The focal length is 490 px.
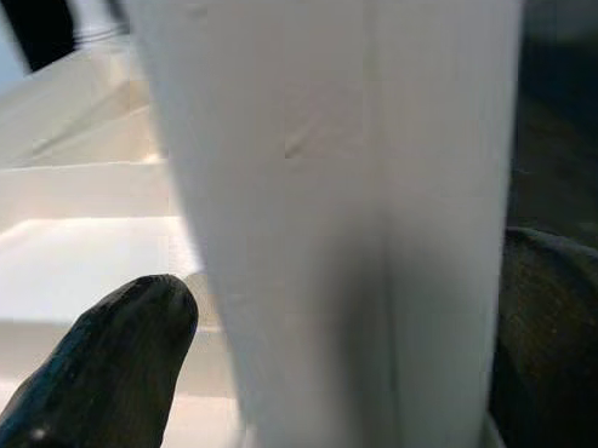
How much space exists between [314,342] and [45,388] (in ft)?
0.115

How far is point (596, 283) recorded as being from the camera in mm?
69

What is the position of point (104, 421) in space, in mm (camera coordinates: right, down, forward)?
(-25, 26, 63)

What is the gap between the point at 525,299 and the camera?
0.250 feet

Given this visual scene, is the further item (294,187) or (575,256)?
(575,256)

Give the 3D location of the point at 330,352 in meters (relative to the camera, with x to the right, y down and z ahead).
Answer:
(0.004, 0.016, 0.061)

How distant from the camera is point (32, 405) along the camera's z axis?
6.0cm

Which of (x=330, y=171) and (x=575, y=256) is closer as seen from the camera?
(x=330, y=171)

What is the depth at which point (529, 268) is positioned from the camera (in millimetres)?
76

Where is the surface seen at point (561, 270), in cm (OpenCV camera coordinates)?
(3.8, 0.7, 7.2)

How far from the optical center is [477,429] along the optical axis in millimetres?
77

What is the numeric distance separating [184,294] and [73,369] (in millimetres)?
32

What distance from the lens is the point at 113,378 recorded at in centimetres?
6.7

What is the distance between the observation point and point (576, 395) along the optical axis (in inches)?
2.67

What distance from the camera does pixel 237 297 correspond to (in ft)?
0.199

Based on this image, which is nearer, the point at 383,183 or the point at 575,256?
the point at 383,183

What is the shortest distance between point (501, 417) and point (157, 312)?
0.194 ft

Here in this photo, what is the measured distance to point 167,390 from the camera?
0.277 ft

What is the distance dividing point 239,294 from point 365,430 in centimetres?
2.5
